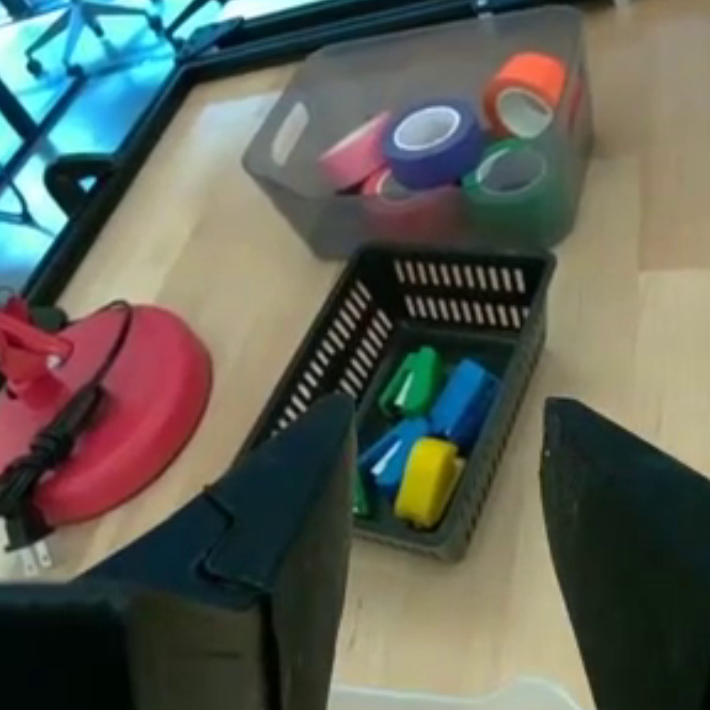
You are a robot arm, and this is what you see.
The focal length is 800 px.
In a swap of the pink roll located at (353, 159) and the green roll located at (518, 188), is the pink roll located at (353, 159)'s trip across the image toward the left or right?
right
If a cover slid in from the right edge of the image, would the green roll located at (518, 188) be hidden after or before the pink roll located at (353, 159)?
before
